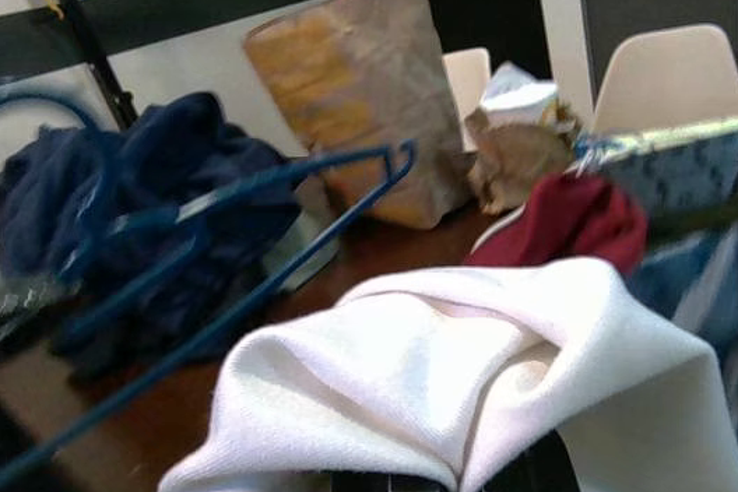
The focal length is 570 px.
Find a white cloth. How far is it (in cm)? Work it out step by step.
Position in the image: (485, 385)
Edge pixels: (210, 422), (730, 422)
Size in pixels = 730 - 210 = 520 px
Physical size ≈ 7.4 cm
Depth = focal length * physical size / size in pixels = 570 * 7.4 / 520 = 8.1 cm
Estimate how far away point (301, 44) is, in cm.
61.5
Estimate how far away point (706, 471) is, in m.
0.086
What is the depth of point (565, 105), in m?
0.623
